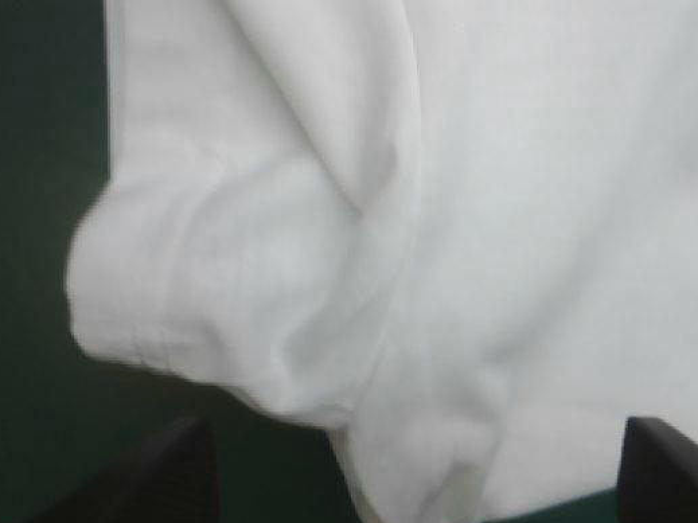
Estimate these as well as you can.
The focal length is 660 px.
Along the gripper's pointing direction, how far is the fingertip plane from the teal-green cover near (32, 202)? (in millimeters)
55 mm.
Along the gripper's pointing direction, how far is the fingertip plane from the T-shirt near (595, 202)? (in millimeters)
56 mm.
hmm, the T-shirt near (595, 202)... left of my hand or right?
Right.
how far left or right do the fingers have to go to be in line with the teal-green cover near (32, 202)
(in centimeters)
9.1 cm left.
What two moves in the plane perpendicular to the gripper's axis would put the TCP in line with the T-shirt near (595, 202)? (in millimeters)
42 mm right and 35 mm up.
